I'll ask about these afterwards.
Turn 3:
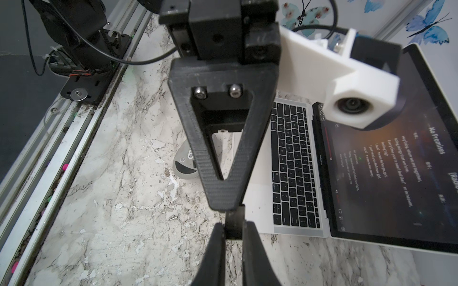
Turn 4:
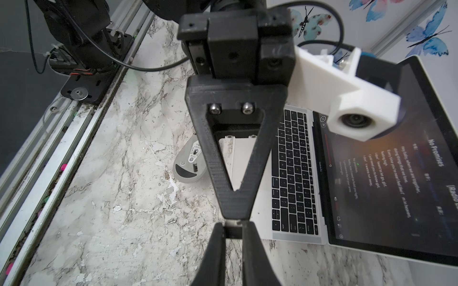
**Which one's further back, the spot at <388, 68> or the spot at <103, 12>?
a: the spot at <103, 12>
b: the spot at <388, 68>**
a

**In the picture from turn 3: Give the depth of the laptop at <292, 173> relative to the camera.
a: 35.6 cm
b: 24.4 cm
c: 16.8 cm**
a

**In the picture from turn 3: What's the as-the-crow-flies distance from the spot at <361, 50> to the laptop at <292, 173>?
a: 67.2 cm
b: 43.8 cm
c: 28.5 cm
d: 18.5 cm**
c

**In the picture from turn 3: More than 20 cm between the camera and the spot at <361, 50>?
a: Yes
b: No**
b

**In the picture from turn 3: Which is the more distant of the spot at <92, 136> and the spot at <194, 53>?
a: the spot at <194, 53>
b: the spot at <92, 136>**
b

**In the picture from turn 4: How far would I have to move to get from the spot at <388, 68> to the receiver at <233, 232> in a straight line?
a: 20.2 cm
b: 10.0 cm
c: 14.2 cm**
c

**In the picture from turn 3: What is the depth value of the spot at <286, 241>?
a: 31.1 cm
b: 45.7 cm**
a

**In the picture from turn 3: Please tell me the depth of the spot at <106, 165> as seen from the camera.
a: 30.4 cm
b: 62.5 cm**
a

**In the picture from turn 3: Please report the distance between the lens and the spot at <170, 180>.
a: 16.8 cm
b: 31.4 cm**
b

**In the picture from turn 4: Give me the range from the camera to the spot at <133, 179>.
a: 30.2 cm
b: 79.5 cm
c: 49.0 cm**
a

